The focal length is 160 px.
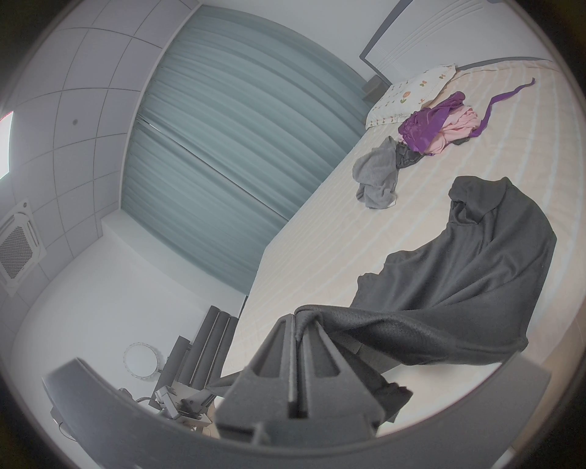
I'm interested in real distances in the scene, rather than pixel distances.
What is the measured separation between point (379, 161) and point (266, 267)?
1.020 m

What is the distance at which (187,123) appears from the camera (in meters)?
1.333

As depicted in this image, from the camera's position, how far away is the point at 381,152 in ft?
1.530

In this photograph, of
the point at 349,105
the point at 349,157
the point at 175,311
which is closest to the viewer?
the point at 349,157

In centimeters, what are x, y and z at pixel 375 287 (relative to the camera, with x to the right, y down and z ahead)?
(16.5, 10.5, 28.5)

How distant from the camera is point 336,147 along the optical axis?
1.431 metres

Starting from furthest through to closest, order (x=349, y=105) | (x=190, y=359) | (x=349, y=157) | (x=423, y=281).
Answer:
(x=190, y=359) > (x=349, y=105) > (x=349, y=157) > (x=423, y=281)

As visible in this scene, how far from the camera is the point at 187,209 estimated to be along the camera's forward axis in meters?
1.871

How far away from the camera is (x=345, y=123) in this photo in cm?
132.1

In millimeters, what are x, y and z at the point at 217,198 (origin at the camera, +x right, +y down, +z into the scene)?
(-903, -442, 1770)

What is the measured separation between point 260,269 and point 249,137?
1.302 metres

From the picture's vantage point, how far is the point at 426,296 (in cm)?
17.9

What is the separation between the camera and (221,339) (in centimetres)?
190.1

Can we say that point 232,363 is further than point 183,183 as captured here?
No

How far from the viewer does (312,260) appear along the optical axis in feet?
2.127

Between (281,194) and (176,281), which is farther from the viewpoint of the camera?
(176,281)

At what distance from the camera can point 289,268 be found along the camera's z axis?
80.2 cm

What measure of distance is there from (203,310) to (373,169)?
2.885 meters

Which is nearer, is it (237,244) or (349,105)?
(349,105)

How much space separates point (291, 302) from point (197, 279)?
2320 mm

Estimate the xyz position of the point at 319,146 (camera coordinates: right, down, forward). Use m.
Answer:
(0.271, -0.875, 1.439)

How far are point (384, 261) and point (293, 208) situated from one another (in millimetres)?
1510

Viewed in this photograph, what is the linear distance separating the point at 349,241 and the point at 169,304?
2.764 m
